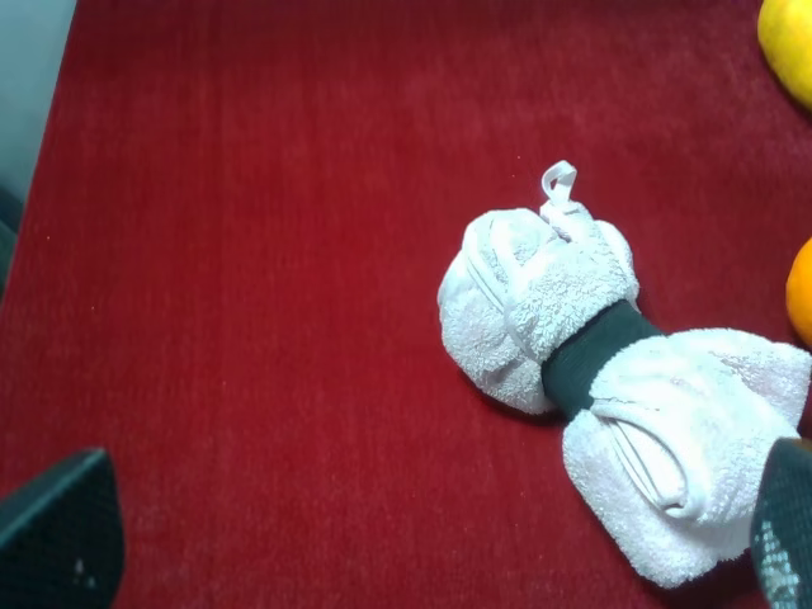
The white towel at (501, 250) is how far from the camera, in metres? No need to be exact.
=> About 0.35 m.
